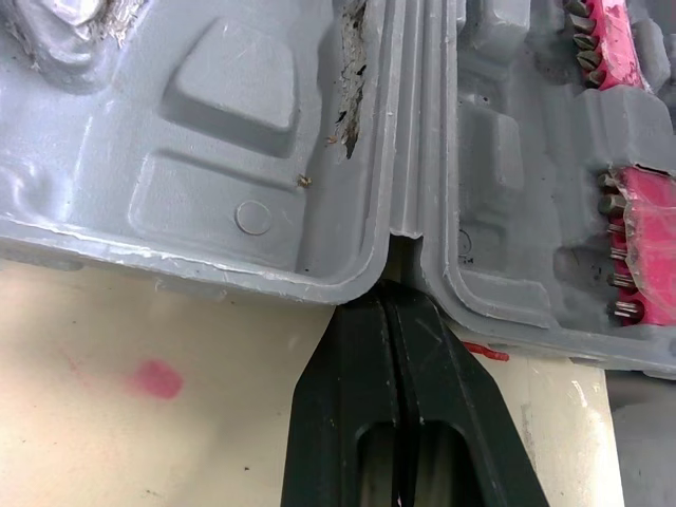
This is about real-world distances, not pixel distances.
What is the Euclidean distance between the spot at (155, 332) and the spot at (202, 355)? Around 0.4 inches.
What is the Euclidean distance between the spot at (322, 257) and the spot at (383, 373)? Around 1.4 inches.
What is the Euclidean distance between the spot at (493, 292) and the spot at (358, 190)? Around 1.4 inches.
From this vantage point, how far off is the spot at (292, 237)? Around 4.0 inches.
